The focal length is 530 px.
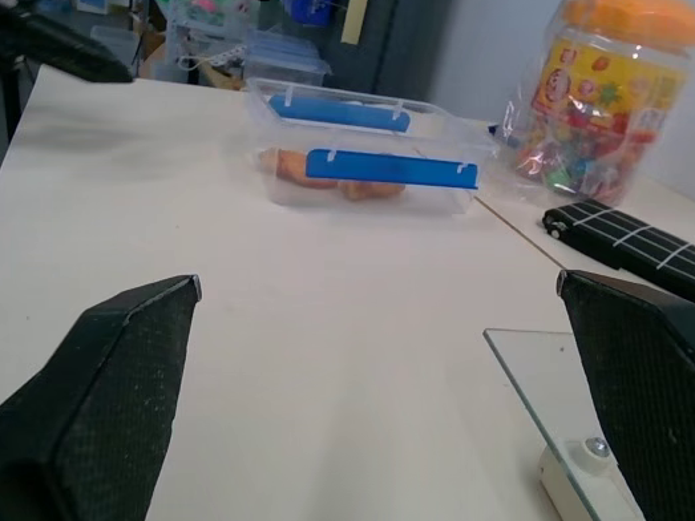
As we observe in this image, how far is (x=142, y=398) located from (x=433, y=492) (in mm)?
157

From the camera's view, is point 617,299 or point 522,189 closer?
point 617,299

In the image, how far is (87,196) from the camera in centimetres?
35.0

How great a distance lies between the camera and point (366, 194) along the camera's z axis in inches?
17.85

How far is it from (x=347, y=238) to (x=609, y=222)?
26.3 centimetres

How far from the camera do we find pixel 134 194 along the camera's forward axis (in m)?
0.367

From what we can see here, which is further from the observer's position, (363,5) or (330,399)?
(363,5)

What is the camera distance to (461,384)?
0.842 ft

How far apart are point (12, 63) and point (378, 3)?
84.5 centimetres

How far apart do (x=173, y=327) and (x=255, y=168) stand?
37.9cm

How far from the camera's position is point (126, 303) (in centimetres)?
7.8

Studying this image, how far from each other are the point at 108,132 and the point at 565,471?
1.415ft

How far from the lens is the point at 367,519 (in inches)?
7.34

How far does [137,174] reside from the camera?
0.394 metres

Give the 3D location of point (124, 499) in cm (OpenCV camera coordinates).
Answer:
(-2.9, 3.1, 6.8)

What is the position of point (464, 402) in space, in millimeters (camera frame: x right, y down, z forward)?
(55, 67, 247)

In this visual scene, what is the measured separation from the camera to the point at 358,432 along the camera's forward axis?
22.2 cm

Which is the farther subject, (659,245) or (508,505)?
(659,245)

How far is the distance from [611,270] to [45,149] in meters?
0.455

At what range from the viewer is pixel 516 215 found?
489 mm

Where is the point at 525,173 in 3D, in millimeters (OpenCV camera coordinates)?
(198, -97, 576)

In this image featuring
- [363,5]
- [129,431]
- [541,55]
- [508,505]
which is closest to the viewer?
[129,431]

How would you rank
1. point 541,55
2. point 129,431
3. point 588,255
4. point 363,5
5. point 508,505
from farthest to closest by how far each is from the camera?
point 363,5
point 541,55
point 588,255
point 508,505
point 129,431
